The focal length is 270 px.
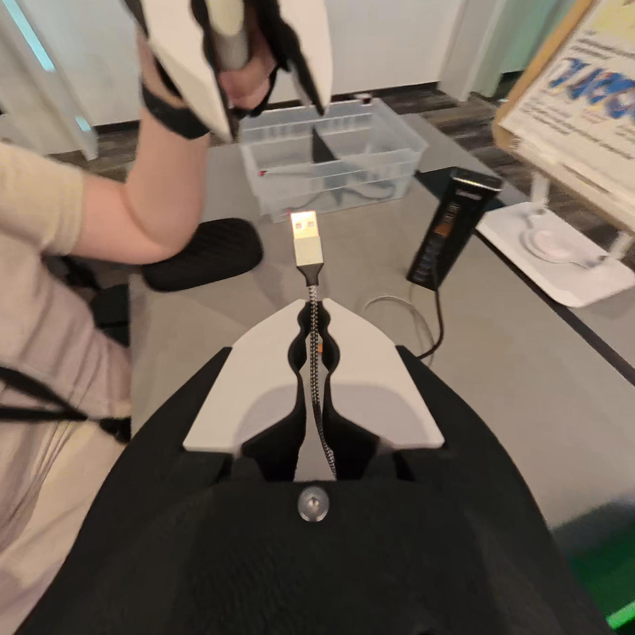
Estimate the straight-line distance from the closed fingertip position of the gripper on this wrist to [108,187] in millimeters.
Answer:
358

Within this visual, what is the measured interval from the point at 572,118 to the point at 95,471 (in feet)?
2.271

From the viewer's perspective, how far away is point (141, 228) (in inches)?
14.04

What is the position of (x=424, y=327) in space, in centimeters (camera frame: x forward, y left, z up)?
(37.3, -15.0, -1.5)

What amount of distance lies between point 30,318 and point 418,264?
0.457 metres

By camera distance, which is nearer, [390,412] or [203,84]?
[390,412]

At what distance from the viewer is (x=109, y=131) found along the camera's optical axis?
7.245ft

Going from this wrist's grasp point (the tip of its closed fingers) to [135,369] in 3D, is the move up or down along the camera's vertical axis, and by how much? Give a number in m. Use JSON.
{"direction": "down", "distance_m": 0.072}

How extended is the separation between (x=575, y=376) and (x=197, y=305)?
1.681 feet

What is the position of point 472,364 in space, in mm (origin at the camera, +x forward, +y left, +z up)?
(345, -200, -61)

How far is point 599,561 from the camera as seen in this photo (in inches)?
8.71

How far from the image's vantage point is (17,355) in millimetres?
251

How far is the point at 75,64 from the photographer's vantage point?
1854mm

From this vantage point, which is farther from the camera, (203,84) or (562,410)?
(562,410)

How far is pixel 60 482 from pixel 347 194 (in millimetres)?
541

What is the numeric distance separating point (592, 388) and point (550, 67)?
1.367 feet

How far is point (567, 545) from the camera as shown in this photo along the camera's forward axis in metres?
0.247

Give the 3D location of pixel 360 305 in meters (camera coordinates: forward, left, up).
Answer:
(0.393, -0.064, 0.017)

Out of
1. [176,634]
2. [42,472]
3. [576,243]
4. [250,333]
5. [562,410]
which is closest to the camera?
[176,634]

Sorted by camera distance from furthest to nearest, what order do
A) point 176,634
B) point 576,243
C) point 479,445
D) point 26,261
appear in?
point 576,243, point 26,261, point 479,445, point 176,634

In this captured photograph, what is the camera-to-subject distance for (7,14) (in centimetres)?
144.2

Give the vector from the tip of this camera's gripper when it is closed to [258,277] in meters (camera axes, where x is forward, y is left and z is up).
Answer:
(0.274, 0.092, 0.056)

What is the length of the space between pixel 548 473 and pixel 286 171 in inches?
19.36

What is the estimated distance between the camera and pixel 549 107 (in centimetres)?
35.0

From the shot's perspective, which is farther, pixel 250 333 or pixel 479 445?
pixel 250 333

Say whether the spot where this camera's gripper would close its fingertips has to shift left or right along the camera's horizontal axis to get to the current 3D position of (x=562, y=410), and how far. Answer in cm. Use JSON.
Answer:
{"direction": "right", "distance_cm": 29.0}

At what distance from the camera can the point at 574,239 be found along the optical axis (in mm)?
469
